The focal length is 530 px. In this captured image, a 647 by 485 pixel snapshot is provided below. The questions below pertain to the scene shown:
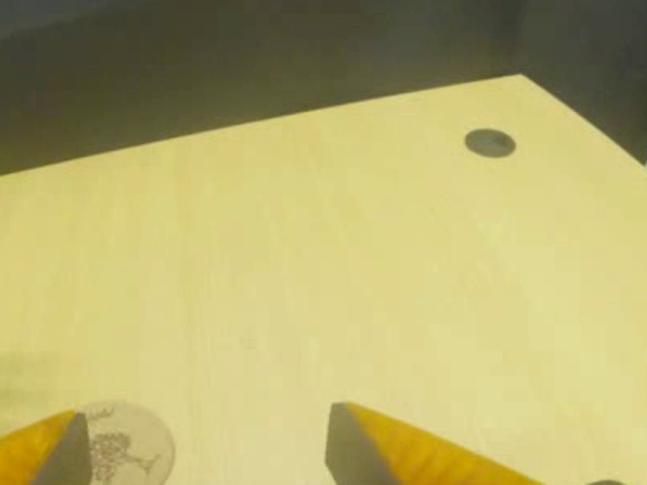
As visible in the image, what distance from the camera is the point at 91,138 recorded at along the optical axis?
58.2 cm

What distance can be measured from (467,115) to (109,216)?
0.412m

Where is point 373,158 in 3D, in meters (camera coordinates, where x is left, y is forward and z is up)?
(-0.053, 0.525, 0.095)

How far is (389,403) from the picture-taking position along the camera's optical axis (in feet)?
1.045

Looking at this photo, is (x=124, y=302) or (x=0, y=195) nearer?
(x=124, y=302)

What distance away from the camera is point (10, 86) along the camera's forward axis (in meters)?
0.513

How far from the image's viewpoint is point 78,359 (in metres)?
0.344

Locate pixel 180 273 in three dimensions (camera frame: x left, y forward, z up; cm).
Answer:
(11.7, 41.8, -3.0)

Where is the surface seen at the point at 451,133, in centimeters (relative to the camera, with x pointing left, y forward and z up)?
(-14.3, 54.4, 12.8)

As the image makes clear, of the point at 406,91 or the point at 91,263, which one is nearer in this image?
the point at 91,263

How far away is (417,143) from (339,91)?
0.425 ft

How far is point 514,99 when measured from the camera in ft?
1.932

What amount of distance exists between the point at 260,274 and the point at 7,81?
1.358 feet

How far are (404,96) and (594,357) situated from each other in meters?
0.420

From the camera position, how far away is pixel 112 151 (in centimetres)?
59.7

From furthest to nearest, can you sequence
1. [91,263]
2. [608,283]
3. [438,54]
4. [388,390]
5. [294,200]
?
[438,54]
[294,200]
[91,263]
[608,283]
[388,390]

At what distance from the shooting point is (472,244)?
16.41 inches

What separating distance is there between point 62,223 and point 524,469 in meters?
0.477

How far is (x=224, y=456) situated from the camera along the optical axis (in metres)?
0.290

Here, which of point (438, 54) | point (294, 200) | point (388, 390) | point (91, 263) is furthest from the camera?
point (438, 54)

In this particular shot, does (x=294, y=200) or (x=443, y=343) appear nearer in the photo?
(x=443, y=343)

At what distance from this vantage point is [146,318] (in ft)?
1.240

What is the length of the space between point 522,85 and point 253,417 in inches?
21.85
